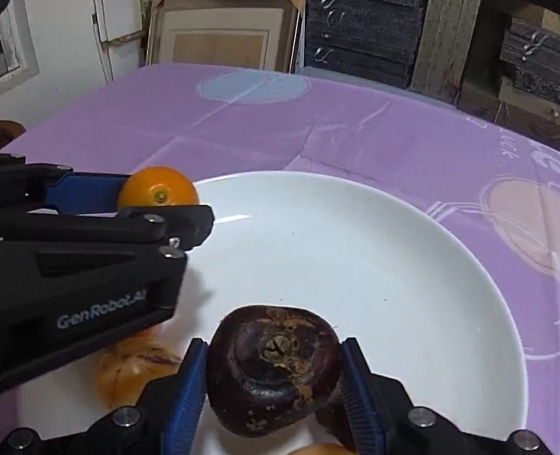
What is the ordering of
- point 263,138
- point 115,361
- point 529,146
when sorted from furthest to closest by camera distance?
point 529,146 → point 263,138 → point 115,361

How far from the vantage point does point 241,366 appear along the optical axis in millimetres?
101

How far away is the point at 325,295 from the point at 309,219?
5.8cm

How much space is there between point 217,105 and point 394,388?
0.43m

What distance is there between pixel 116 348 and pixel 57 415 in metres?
0.05

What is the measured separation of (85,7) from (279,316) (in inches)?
57.99

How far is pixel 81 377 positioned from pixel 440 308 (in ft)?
0.68

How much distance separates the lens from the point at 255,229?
245 mm

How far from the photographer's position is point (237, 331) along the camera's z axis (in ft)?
0.36

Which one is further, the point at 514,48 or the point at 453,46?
the point at 453,46

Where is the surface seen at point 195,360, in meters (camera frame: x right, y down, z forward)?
(-0.025, 0.039, 0.101)

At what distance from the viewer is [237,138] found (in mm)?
375

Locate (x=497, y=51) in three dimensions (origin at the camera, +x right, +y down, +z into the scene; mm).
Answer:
(707, -591, 929)

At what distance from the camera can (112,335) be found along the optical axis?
7.3 cm

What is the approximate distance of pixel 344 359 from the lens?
4.06 inches

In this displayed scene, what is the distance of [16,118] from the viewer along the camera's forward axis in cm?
100.0

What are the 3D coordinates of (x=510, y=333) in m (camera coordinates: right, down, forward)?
(0.122, 0.053, 0.156)

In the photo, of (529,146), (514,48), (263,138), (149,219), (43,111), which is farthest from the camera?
(43,111)

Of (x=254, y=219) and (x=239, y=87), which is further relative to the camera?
(x=239, y=87)

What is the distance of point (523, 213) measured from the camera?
292 millimetres

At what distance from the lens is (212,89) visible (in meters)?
0.49

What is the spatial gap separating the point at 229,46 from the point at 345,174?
1089mm

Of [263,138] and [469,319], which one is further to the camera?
[263,138]
